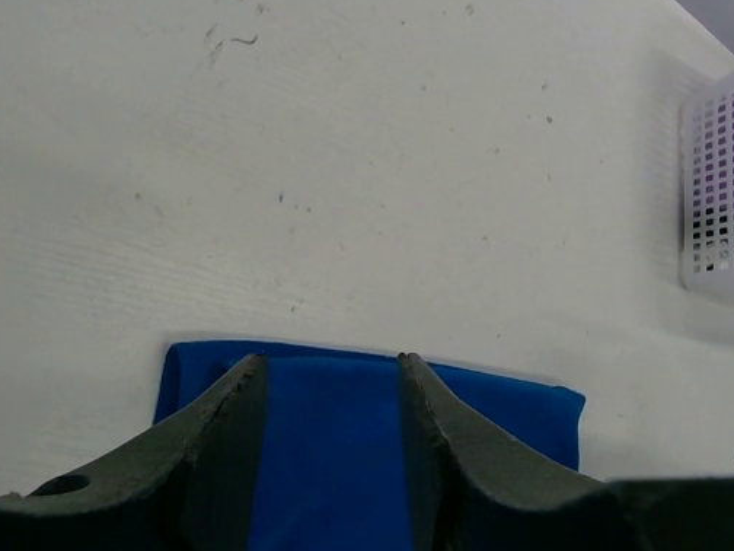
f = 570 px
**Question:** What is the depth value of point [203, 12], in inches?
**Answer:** 11.9 in

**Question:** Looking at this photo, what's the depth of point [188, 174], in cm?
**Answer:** 29.5 cm

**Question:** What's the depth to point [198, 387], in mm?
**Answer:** 289 mm

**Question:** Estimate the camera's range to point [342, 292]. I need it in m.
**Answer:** 0.341 m

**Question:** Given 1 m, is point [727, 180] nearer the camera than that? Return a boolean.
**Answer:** true

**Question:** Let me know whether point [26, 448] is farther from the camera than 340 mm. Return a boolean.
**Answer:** false

